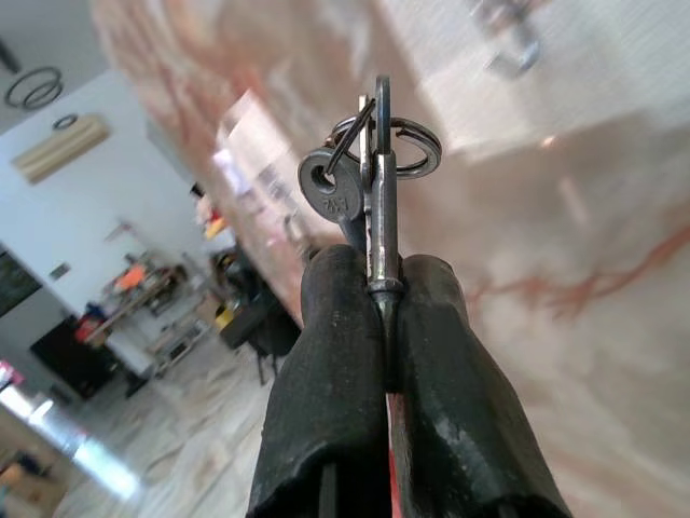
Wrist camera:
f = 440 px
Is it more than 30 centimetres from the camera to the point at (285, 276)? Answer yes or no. yes
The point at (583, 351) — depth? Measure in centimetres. about 20.2 centimetres
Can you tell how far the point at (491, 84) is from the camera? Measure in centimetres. about 14.9 centimetres
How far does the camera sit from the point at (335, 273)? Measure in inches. about 3.5 inches
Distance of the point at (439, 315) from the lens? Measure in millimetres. about 74 millimetres
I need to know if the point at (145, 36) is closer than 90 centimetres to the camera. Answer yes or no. yes
